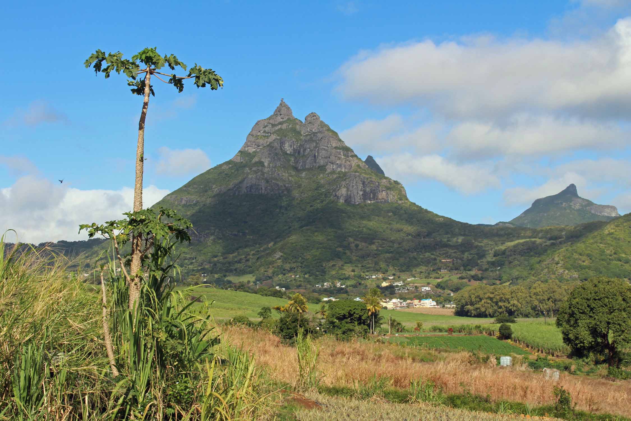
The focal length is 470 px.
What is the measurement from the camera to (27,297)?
5.84 metres

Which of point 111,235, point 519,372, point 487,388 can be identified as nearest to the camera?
point 111,235

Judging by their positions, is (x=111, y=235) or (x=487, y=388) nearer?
(x=111, y=235)

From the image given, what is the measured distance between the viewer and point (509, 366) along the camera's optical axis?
29500 millimetres

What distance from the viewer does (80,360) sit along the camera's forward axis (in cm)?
553

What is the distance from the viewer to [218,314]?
60719mm

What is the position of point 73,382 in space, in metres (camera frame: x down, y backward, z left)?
(2.03, -5.51, 2.85)

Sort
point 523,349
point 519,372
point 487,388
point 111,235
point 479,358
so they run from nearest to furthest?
point 111,235, point 487,388, point 519,372, point 479,358, point 523,349

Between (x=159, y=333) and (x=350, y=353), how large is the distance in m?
14.9

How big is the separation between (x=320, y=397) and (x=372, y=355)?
30.4 ft

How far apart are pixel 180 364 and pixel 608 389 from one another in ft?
78.4

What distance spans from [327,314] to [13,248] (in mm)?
66559

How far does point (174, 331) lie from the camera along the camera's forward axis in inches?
231

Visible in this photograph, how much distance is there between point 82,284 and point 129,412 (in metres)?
2.58

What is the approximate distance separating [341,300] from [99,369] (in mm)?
71553

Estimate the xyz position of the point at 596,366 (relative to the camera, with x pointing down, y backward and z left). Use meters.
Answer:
(14.36, -42.97, -25.88)

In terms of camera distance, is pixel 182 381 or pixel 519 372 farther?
pixel 519 372

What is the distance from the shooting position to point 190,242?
6.01 m

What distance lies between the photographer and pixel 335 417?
8.09 m

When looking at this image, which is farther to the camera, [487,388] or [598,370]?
[598,370]

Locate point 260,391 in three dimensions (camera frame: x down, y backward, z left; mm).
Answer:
(2841, -7316, 869)

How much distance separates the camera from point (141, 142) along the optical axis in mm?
5688

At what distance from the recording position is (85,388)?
553cm
